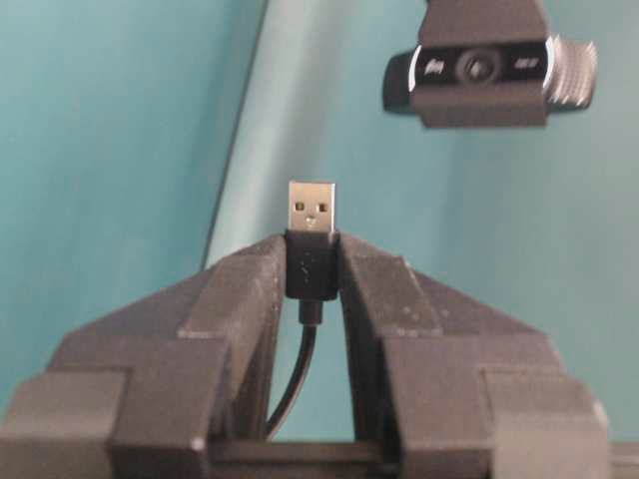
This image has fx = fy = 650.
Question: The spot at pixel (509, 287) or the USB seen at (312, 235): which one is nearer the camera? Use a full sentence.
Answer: Comparing the spot at pixel (509, 287) with the USB seen at (312, 235), the nearer to the camera is the USB seen at (312, 235).

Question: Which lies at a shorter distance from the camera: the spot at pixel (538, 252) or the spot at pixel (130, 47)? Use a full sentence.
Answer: Depth-wise, of the spot at pixel (538, 252) and the spot at pixel (130, 47), the nearer is the spot at pixel (130, 47).

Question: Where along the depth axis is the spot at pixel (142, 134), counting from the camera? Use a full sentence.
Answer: The camera is separated from the spot at pixel (142, 134) by 14.4 in.

